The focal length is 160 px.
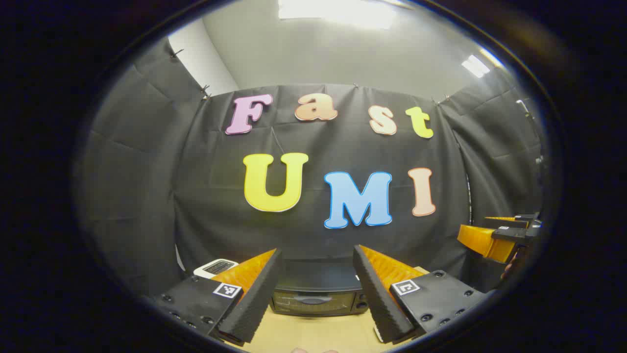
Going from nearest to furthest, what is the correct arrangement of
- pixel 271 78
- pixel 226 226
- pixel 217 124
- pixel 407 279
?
1. pixel 407 279
2. pixel 226 226
3. pixel 217 124
4. pixel 271 78

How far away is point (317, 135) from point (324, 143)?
0.069m

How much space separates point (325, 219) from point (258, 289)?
2.322 feet

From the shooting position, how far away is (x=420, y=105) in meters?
0.933

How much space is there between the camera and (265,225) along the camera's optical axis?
745mm

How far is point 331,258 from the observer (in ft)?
2.364

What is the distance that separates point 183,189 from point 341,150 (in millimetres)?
1004

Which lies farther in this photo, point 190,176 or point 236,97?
point 236,97

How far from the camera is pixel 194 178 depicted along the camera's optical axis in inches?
29.69

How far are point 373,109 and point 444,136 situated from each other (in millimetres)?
600

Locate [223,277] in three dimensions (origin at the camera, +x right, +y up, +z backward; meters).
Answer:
(-0.066, -0.080, -0.077)

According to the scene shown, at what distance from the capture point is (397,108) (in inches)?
36.19

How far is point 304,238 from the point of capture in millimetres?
740

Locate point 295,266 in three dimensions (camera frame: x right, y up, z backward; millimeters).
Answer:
(-77, -413, -559)

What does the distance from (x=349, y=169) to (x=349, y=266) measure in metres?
0.542

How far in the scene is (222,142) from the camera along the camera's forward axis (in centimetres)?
83.7

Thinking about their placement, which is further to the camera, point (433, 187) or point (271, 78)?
point (271, 78)

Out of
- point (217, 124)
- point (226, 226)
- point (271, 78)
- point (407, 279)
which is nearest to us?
point (407, 279)

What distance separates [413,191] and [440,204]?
0.249 m

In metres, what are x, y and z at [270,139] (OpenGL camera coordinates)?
(-0.255, 0.265, -0.858)

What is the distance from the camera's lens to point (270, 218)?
2.468 feet

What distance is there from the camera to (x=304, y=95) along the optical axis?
3.106ft

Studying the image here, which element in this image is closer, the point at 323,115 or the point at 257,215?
the point at 257,215
